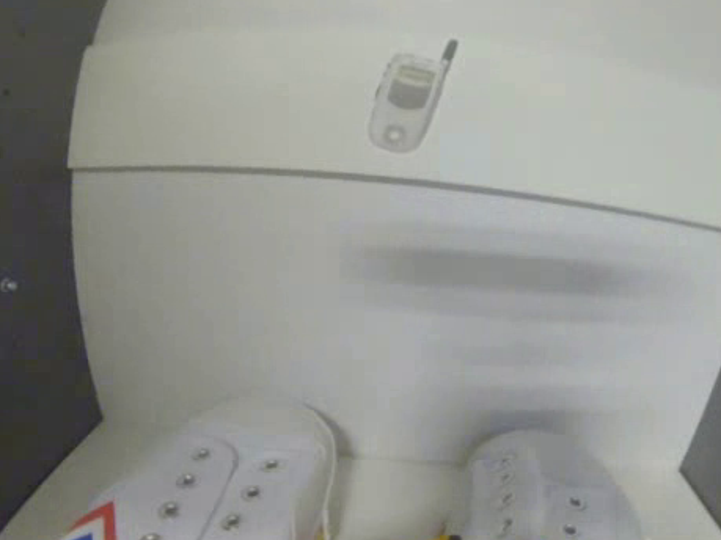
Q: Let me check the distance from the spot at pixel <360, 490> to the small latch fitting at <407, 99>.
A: Roughly 20.3 centimeters.
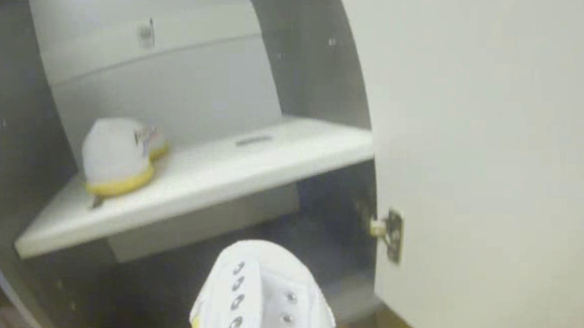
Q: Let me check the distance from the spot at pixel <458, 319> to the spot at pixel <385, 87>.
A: Roughly 24.2 centimeters.
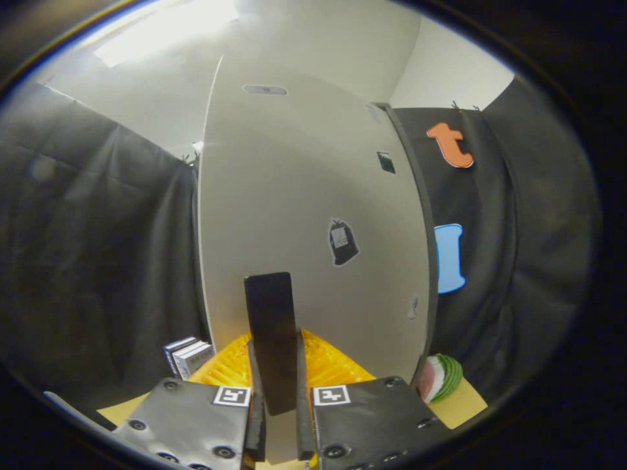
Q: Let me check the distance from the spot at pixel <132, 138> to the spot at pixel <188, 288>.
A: Roughly 88.6 centimeters.
